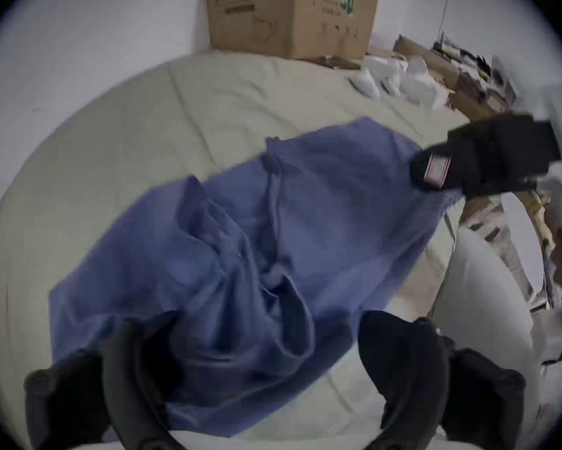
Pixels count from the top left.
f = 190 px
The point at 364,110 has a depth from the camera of 10.8 inches.
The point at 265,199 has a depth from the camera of 5.7 inches.
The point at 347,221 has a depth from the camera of 5.6 inches.
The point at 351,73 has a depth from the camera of 16.8 inches.
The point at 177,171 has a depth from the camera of 6.7 inches.
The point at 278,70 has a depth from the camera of 14.5 inches.
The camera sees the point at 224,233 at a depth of 4.7 inches.
